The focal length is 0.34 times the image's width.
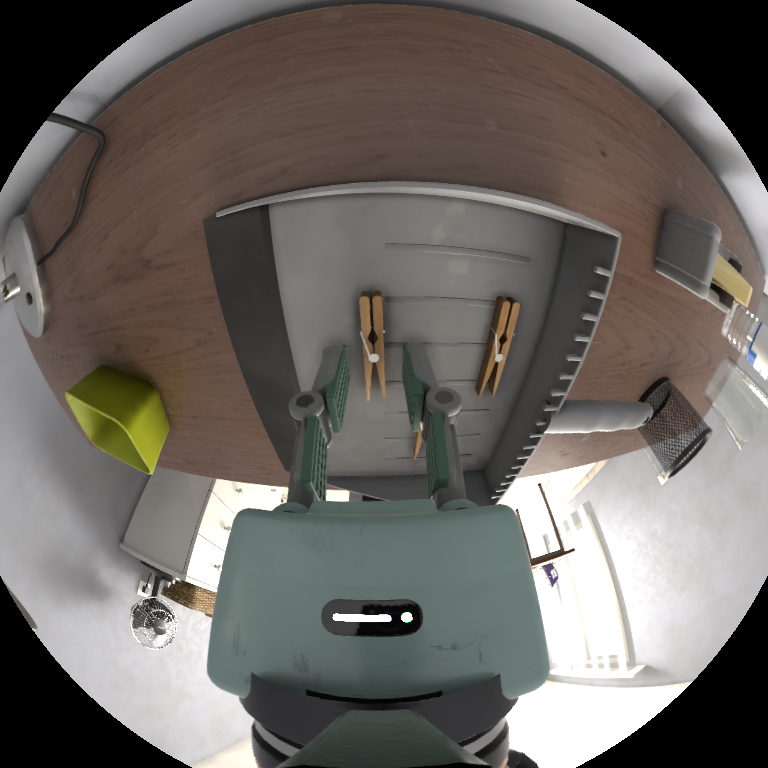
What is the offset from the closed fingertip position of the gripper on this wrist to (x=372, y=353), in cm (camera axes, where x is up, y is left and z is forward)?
(1.4, 0.2, 1.3)

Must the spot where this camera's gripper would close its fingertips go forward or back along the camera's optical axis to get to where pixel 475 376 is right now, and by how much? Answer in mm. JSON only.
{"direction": "forward", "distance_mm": 39}

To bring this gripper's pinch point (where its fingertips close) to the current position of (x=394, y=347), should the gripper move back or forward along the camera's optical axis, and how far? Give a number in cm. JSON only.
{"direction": "forward", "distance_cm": 2.3}

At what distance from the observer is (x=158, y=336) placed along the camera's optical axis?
0.148 metres

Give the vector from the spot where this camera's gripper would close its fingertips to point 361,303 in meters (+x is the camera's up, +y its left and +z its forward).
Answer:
(0.038, 0.007, -0.006)

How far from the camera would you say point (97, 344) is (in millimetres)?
143

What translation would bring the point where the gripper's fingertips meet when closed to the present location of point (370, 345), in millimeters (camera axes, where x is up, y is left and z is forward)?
(18, 3, 11)

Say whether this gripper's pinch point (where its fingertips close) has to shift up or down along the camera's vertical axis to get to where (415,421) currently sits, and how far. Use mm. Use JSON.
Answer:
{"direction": "down", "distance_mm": 21}

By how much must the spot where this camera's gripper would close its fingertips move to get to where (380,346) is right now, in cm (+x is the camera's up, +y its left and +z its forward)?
(1.8, -0.2, 1.1)

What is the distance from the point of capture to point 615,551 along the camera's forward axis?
4.371ft

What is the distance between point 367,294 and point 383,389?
6.3 centimetres

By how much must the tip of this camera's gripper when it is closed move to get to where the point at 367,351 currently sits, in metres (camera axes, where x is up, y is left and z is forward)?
(0.015, 0.005, 0.012)

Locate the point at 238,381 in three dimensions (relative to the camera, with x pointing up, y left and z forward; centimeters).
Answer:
(0.2, 11.2, 17.8)

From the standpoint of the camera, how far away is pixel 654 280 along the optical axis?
119 mm

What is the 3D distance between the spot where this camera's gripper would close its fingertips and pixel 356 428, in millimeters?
81

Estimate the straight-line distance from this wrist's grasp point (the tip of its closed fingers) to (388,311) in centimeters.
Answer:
3.9

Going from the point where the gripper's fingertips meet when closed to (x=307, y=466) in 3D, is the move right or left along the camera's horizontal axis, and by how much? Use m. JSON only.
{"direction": "left", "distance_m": 0.020}

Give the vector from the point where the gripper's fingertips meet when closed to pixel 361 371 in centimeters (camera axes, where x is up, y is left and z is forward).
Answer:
(0.4, 1.0, 3.4)
